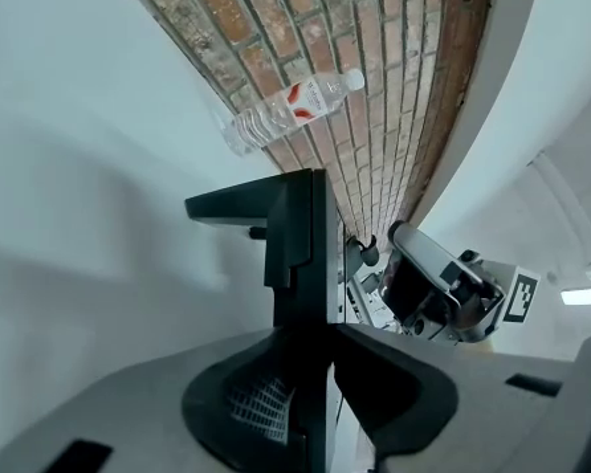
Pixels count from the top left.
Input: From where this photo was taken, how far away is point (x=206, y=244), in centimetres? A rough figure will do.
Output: Estimated at 16 cm.
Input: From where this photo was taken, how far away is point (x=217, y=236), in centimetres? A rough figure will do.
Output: Estimated at 18 cm.
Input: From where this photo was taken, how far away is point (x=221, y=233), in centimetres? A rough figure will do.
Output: Estimated at 19 cm.
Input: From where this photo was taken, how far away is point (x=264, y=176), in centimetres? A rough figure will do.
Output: Estimated at 42 cm.
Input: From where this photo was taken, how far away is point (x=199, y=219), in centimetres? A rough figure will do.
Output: Estimated at 14 cm.
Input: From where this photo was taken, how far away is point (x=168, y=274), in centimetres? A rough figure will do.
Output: Estimated at 11 cm.
